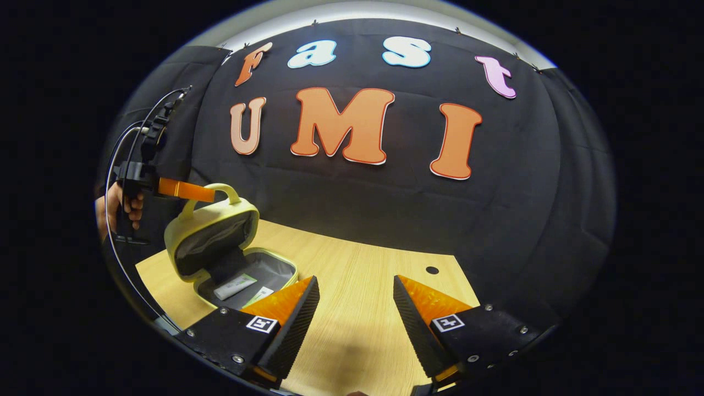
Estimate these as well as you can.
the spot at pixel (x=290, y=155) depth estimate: 62.8 cm
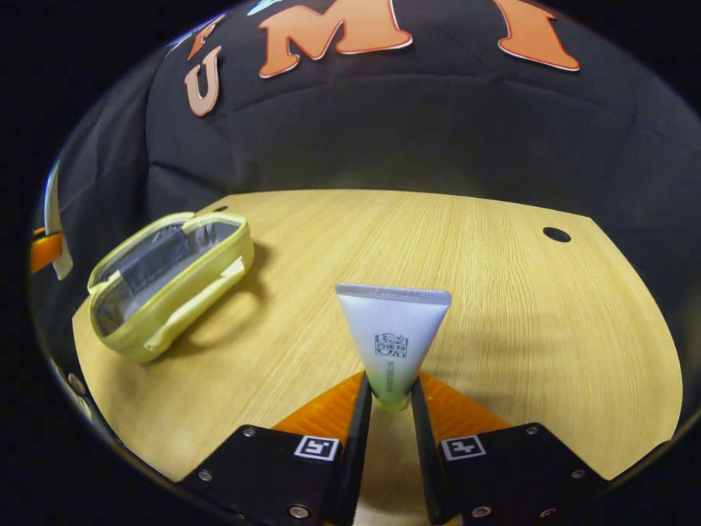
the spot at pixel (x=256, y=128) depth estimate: 57.1 cm
